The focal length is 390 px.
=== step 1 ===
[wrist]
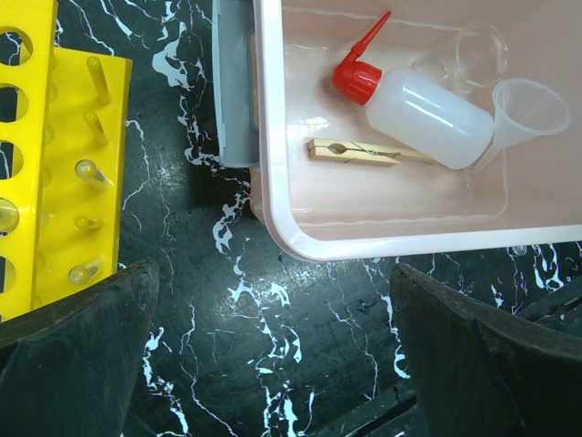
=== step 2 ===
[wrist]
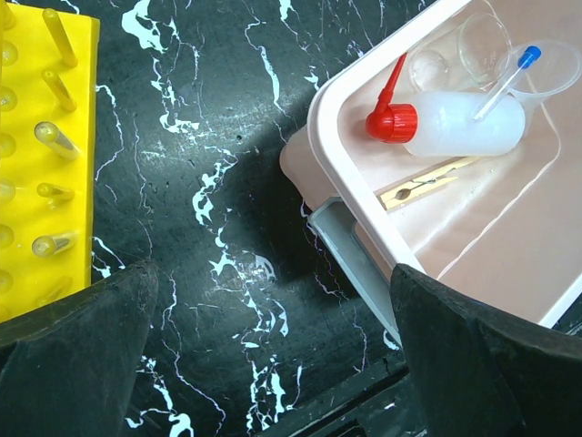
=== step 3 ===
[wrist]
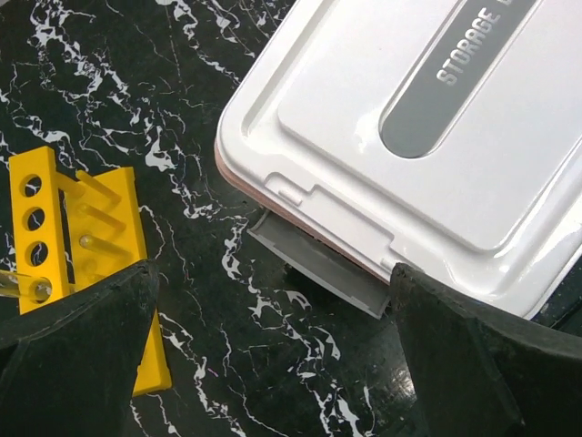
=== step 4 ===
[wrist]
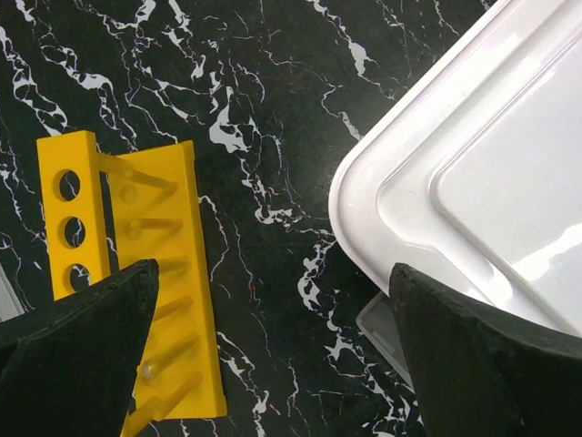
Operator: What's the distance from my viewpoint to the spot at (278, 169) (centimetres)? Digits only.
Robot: 32.7
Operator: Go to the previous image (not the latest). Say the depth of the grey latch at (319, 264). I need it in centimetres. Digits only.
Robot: 25.5
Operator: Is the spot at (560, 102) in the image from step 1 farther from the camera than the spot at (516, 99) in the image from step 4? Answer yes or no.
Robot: Yes
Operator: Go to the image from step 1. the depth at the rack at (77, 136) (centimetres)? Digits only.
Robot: 29.1
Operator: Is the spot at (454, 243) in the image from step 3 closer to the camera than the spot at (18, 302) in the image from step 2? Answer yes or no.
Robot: Yes
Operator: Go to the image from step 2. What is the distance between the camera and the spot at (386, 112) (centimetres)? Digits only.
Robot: 33.4
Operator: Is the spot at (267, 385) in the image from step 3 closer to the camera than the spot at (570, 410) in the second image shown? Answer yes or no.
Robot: No
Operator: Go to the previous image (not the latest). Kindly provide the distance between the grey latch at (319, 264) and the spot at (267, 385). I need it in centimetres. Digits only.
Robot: 16.9
